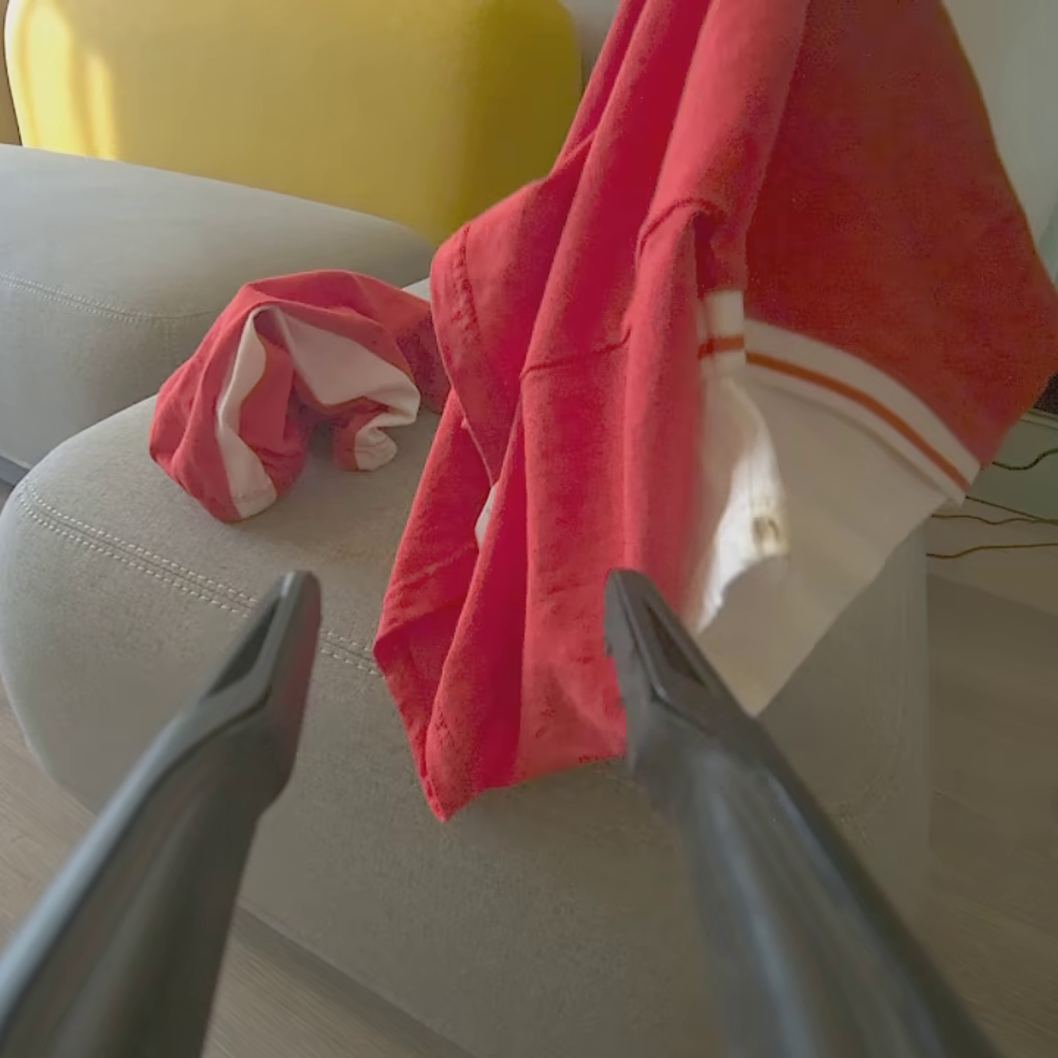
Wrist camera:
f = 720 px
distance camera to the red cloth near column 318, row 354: 37.7 centimetres
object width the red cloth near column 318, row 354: 16.6 centimetres
